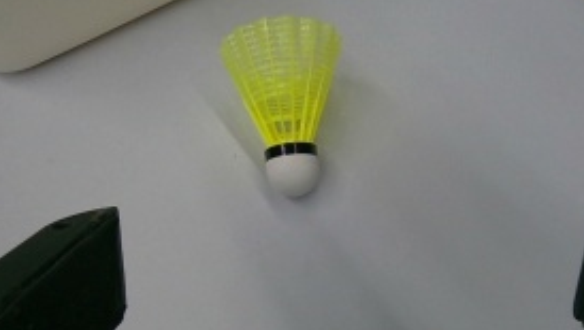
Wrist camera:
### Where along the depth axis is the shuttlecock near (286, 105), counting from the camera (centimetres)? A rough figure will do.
Close to 23 centimetres.

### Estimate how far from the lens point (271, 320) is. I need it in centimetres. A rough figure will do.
21 centimetres, roughly.

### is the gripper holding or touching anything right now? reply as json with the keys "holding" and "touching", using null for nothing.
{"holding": null, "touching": null}

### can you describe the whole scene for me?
a bright yellow shuttlecock with a white tip and a black band is lying on a plain whitish surface. two dark gripper fingers poke in at the lower left and right edges, and part of a cream-colored object with a rounded corner shows at the top left.

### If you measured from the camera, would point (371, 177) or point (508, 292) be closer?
Point (508, 292) is in front.

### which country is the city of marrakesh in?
marrakesh is in morocco.

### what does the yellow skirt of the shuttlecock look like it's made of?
it looks like it's made of plastic or nylon mesh.

